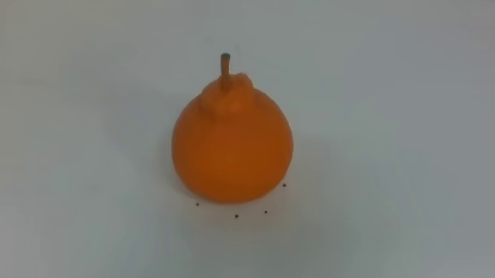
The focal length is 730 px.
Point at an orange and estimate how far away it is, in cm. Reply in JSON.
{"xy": [231, 145], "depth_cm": 42.6}
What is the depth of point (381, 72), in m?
0.571
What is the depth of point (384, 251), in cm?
45.6
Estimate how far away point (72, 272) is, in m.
0.436
